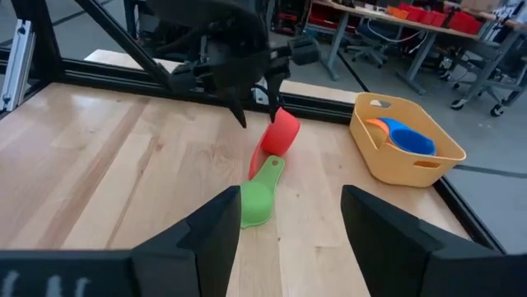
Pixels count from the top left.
**How far must the jaws travel forward to reach the level of the red cup @ (282, 133) (m)? Return JSON.**
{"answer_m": 0.306}

